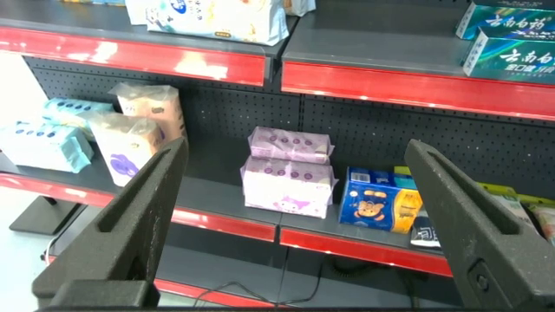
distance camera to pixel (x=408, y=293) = 90.1 cm
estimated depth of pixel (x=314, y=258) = 96.6 cm
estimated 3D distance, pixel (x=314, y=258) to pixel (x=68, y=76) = 97.2 cm
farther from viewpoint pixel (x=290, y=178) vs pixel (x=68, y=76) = pixel (x=68, y=76)
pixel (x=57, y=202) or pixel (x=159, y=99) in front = pixel (x=159, y=99)
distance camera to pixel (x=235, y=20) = 39.8 cm
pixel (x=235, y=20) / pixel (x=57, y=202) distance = 119.8 cm
